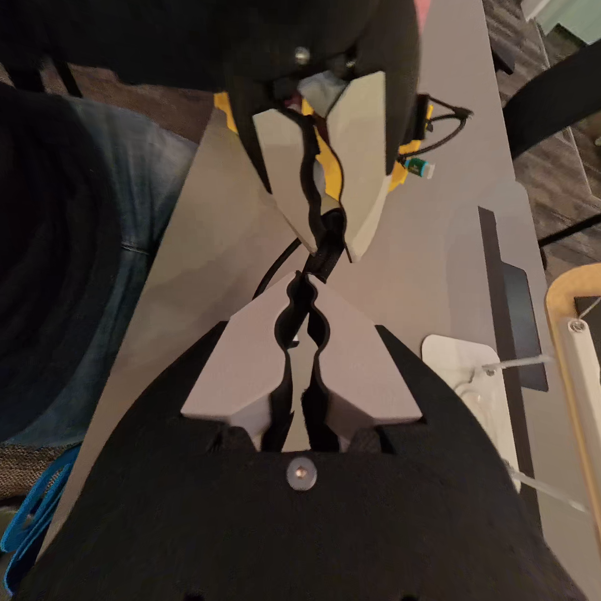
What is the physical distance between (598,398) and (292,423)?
0.30 meters

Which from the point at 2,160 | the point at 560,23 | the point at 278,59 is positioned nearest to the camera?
the point at 278,59

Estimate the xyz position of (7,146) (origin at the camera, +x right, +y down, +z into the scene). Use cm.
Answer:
(-26.9, -14.1, 23.2)

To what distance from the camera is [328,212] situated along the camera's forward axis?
166 mm

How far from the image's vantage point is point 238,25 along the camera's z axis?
0.11 metres

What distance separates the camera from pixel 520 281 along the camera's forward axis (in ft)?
1.77

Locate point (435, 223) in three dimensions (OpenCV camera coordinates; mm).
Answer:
(272, -156, 508)

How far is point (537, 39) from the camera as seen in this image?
125.89 inches

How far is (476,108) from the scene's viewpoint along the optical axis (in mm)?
719

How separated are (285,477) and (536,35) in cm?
557.8

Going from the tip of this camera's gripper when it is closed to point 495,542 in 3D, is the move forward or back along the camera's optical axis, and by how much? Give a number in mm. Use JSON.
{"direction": "back", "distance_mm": 111}

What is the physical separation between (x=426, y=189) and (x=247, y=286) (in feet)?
1.45

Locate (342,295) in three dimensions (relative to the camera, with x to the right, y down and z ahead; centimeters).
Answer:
(6.5, -0.8, 38.9)

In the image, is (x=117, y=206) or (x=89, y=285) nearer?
(x=89, y=285)

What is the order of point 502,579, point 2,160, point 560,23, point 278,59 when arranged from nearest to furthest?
point 502,579 → point 278,59 → point 2,160 → point 560,23

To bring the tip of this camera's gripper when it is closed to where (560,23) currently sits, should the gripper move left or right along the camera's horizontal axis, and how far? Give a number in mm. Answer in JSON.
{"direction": "right", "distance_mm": 3473}

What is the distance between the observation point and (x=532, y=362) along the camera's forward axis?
33.3 cm

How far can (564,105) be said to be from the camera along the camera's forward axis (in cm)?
82.2

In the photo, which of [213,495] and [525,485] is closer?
[213,495]

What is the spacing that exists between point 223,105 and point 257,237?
0.20 meters

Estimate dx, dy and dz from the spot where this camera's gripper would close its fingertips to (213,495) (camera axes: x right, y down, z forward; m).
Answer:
(-0.016, 0.051, -0.106)

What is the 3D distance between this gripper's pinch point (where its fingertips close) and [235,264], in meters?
0.22

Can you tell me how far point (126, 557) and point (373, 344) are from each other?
74mm

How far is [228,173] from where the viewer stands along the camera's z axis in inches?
15.21

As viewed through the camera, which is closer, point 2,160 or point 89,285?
point 2,160

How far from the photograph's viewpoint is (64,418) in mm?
288

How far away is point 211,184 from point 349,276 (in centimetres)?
25.1
